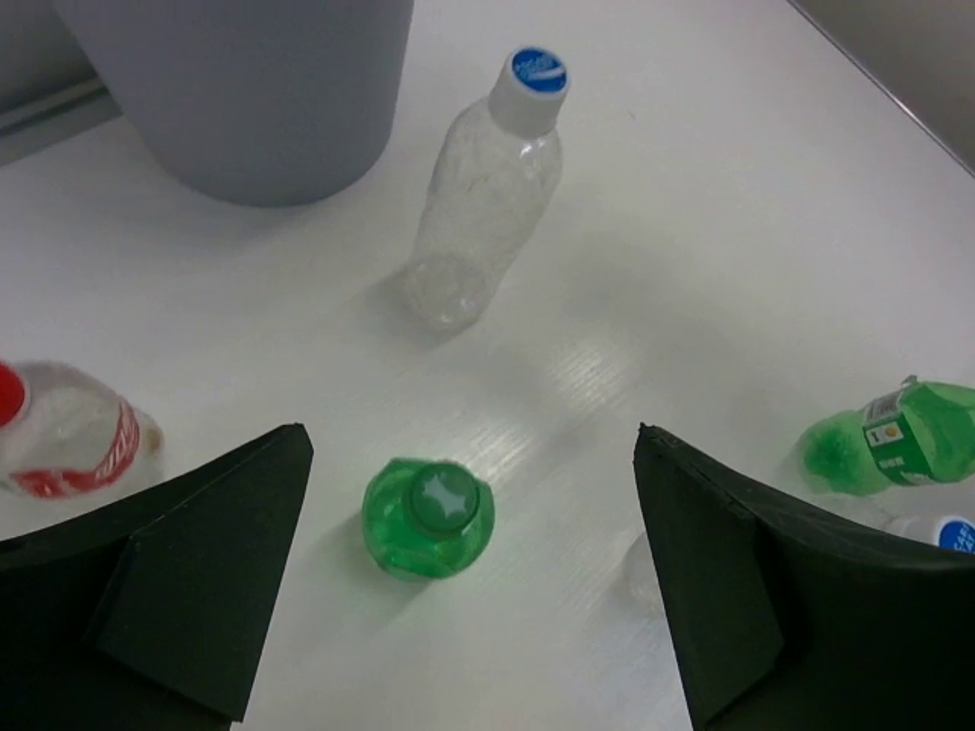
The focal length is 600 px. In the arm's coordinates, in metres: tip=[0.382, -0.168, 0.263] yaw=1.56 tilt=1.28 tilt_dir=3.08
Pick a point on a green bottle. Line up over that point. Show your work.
Green bottle: at (428, 510)
Where the gripper would land: (438, 507)
Offset right in the image ≈ -0.004 m
Offset up in the image ≈ -0.002 m
Image right, in the arm's axes = (cos(yaw), sin(yaw)) = (cos(1.56), sin(1.56)) = (0.011, 1.000)
Image up, in the arm's axes = (-sin(yaw), cos(yaw)) = (-1.000, 0.011)
Move = offset right · image right + offset up · image up = -0.004 · (0.011, 1.000) + (-0.002) · (-1.000, 0.011) = (0.002, -0.004) m
Target = tip + move = (0.382, -0.168) + (0.002, -0.004) = (0.384, -0.172) m
Distance to move = √(0.002² + (-0.004)²) = 0.004 m
Lined up before moving (within 0.02 m)? 0.004 < 0.02, so yes
